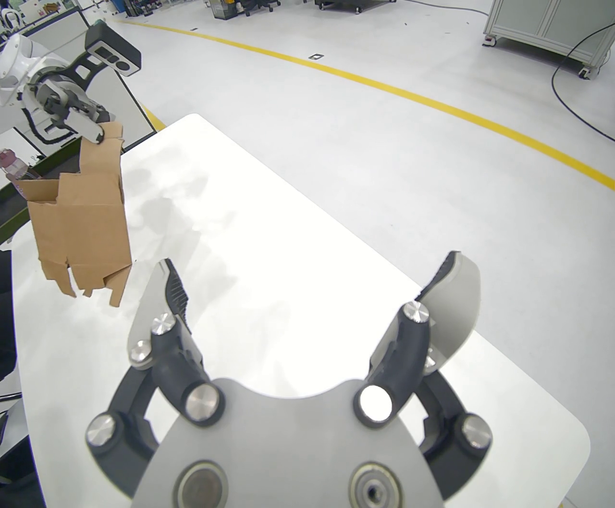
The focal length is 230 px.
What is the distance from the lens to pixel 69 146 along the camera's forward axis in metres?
0.943

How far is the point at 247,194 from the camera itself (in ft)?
1.518

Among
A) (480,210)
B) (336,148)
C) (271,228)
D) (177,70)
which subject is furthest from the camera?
(177,70)

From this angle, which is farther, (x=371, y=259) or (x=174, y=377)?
(x=371, y=259)

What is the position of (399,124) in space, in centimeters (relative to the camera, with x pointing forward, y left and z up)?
(148.4, -64.0, 76.6)

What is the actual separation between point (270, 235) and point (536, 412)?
16.73 inches

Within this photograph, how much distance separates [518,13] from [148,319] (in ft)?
11.055

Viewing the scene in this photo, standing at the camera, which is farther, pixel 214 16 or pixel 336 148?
pixel 214 16

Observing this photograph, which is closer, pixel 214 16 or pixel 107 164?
pixel 107 164

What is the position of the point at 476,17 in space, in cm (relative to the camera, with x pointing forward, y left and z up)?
(246.0, -209.7, 268.0)

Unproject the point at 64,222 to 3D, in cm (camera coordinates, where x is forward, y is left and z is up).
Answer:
(26.4, 29.5, 2.2)

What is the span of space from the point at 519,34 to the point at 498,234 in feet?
7.818

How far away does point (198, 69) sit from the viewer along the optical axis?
210.6cm

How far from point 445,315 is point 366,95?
2.008 metres

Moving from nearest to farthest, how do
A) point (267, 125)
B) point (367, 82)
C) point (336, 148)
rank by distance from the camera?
point (336, 148) → point (267, 125) → point (367, 82)

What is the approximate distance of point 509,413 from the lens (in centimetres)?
23.2

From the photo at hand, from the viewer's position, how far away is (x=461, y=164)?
1.245m

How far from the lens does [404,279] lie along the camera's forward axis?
333 mm

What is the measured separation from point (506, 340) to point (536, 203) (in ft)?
2.434

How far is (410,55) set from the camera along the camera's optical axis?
6.554 ft

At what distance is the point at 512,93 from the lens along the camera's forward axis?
156.1 centimetres

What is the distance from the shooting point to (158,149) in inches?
22.94

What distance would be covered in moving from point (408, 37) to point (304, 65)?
1177 millimetres
